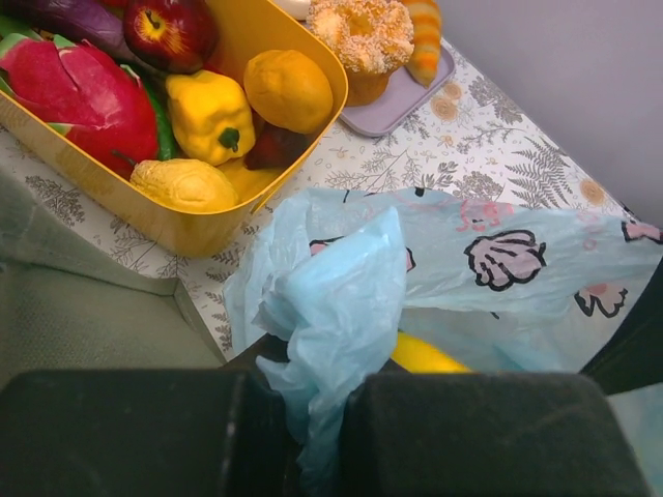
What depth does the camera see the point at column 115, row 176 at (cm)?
It's roughly 25 cm from the lens.

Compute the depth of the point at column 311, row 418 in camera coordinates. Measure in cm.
Somewhere near 7 cm.

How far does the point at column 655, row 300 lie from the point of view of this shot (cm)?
Depth: 19 cm.

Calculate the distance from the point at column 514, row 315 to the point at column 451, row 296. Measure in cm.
They're about 4 cm apart.

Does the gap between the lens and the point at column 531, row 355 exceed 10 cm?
yep

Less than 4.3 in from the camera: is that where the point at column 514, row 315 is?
nope

